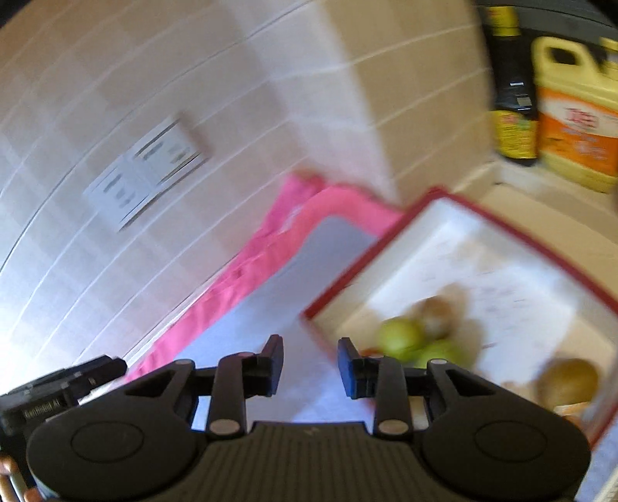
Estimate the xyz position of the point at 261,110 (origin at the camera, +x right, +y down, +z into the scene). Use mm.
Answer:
(-74, -251, 387)

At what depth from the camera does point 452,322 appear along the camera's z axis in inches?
11.10

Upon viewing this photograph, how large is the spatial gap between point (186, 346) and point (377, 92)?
46.7 centimetres

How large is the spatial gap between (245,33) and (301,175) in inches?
10.16

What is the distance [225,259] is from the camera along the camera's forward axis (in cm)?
49.2

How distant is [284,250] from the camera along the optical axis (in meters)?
0.467

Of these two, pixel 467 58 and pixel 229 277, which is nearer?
pixel 467 58

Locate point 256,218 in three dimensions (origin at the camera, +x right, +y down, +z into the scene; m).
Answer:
(-0.092, -0.096, 0.482)

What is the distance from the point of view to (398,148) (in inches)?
12.03

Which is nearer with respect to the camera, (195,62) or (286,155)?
(195,62)

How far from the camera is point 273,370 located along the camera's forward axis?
0.103m

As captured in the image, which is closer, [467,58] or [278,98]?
[467,58]

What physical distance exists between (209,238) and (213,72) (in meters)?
0.266

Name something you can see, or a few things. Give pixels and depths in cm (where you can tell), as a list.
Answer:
- orange label (576, 116)
- dark bottle (510, 77): 27.1 cm
- grey mat (309, 278): 42.8 cm

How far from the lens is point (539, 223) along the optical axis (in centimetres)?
33.8

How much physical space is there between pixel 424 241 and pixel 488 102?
0.269 meters

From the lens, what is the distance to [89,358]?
0.428 meters

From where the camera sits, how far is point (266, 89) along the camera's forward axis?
37.1 centimetres
